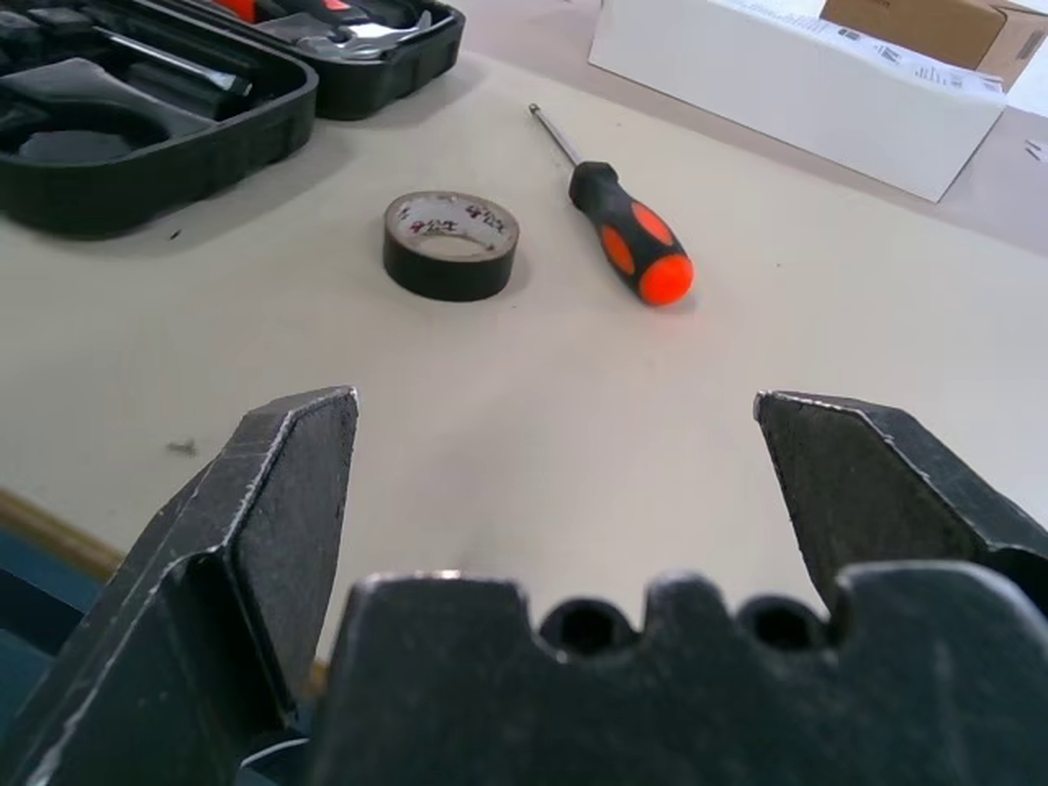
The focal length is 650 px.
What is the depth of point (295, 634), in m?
0.07
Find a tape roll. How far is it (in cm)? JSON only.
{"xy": [449, 228], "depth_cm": 28.0}
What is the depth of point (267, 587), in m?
0.06
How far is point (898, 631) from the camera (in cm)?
5.0
